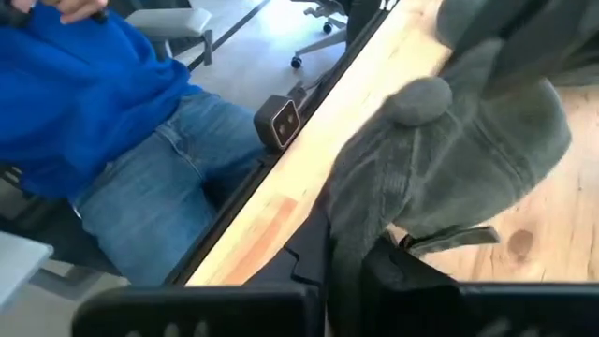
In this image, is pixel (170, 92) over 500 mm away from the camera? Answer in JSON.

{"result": true}

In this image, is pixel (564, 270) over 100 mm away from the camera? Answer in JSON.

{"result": true}

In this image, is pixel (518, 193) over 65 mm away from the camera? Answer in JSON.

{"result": true}

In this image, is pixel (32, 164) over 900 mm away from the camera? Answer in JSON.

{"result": false}

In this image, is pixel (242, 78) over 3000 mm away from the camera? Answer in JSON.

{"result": false}

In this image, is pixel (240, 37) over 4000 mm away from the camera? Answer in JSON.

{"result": false}

